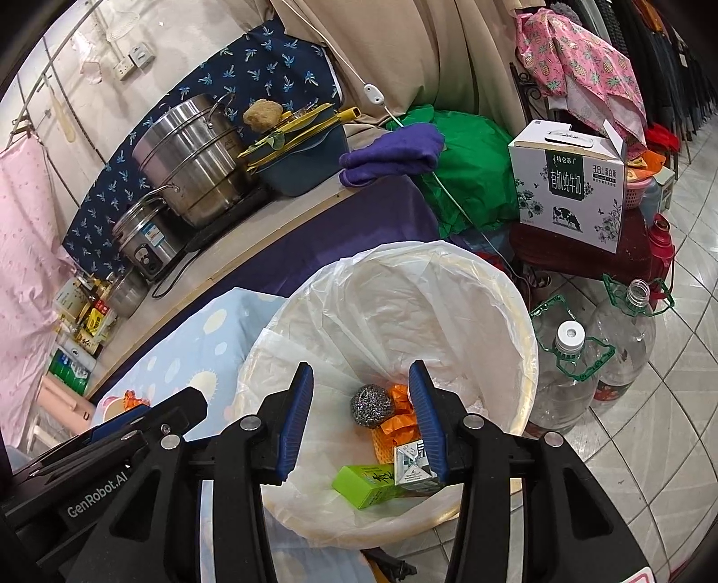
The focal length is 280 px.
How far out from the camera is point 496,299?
0.18 meters

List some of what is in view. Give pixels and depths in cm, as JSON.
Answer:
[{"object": "steel scourer", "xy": [371, 406], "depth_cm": 33.2}, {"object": "small carton", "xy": [413, 468], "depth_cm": 22.9}, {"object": "white-lined trash bin", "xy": [448, 287], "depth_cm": 23.9}, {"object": "green box", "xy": [363, 484], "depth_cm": 20.9}, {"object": "milk carton box", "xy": [569, 183], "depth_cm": 41.3}]

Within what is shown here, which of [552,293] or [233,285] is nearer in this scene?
[233,285]

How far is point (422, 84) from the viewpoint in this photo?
639 millimetres

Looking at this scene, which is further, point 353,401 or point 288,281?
point 288,281

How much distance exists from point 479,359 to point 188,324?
48.2 centimetres

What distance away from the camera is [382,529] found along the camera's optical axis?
0.369ft

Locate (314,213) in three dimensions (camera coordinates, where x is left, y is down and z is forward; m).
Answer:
(0.077, -0.149, 0.449)

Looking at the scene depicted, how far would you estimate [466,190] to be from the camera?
55.8 centimetres

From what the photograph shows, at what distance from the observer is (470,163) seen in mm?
528

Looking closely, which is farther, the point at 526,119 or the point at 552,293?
the point at 552,293

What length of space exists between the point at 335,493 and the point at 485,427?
0.20 m

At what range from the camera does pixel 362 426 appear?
359mm

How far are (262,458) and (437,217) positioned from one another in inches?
25.15

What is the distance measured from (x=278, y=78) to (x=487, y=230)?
79.1 centimetres

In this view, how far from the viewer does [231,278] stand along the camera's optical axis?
0.51 meters

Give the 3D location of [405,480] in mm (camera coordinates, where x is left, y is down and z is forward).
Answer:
(-43, 171, 224)

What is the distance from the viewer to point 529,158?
0.45 m
